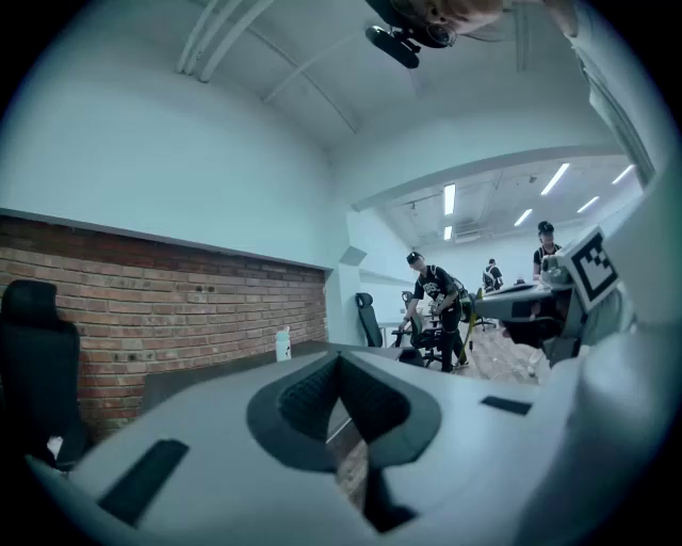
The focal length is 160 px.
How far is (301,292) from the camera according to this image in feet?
4.476

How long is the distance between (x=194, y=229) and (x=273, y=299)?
2.263 feet

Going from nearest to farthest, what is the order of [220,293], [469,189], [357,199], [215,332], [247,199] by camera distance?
1. [215,332]
2. [220,293]
3. [247,199]
4. [357,199]
5. [469,189]

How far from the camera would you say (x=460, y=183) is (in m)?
2.610

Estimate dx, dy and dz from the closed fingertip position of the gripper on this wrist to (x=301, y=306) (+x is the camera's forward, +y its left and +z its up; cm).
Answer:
(122.8, 34.7, -23.9)

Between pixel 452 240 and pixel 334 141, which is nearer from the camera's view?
pixel 334 141

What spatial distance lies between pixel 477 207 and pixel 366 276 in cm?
394.1

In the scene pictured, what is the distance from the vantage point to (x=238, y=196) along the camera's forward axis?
0.868 m

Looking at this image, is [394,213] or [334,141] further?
[394,213]

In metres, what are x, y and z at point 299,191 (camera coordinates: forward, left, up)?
(1.366, 0.374, 0.749)

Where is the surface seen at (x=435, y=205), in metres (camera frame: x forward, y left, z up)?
(3.372, -2.277, 1.620)

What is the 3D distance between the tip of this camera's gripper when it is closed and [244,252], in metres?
0.995

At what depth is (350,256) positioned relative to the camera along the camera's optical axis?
1645 millimetres

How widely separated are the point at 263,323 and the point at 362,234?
136.5 centimetres

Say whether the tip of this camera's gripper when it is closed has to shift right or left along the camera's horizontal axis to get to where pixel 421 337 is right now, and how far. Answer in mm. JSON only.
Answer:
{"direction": "right", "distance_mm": 1031}

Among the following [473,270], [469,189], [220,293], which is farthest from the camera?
[473,270]

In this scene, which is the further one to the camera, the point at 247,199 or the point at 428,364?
the point at 428,364

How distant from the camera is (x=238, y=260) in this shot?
95.2 centimetres

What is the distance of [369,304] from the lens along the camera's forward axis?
5.573 ft

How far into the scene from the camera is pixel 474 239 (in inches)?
167.35

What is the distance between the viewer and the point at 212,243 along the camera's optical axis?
719 mm

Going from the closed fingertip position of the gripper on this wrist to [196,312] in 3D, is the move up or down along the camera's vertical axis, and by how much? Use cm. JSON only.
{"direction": "down", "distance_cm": 16.8}

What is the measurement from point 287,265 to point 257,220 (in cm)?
44.3

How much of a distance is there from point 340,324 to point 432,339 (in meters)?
1.198

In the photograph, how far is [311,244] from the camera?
139.0cm

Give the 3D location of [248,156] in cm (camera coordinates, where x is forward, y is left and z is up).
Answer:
(94.1, 68.0, 86.4)

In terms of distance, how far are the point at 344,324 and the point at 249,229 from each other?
1.138 m
